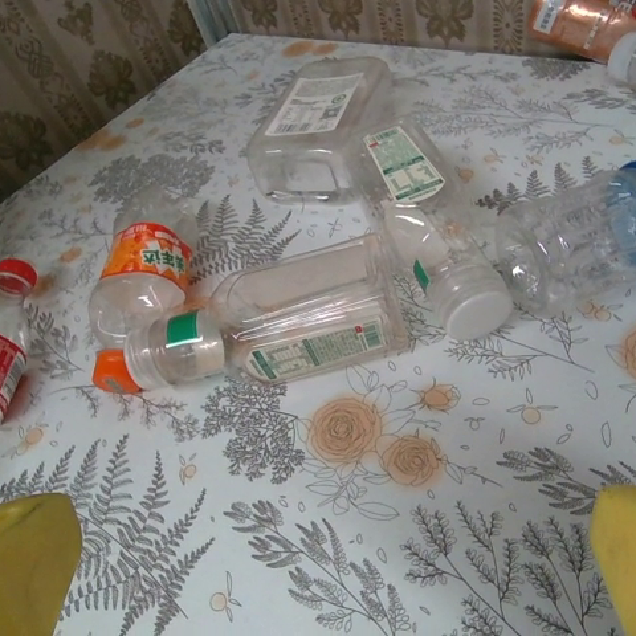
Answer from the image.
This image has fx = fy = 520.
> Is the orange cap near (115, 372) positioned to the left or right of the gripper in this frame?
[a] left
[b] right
a
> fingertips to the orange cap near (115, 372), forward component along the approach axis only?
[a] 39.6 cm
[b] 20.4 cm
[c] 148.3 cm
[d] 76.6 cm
b
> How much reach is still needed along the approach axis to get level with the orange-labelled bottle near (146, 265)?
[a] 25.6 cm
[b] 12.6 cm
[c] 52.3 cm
a
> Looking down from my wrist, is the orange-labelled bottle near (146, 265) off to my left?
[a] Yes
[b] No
a
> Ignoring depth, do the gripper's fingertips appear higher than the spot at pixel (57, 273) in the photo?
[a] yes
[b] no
b
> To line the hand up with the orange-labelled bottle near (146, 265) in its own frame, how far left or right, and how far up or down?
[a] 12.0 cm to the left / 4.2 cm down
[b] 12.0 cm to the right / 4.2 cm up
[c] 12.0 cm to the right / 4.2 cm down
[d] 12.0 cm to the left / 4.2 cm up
a
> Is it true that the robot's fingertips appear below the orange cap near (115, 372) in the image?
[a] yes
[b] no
a
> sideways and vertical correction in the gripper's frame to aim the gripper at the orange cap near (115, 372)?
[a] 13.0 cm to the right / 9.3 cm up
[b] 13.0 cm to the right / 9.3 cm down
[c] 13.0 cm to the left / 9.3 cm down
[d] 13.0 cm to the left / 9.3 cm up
c
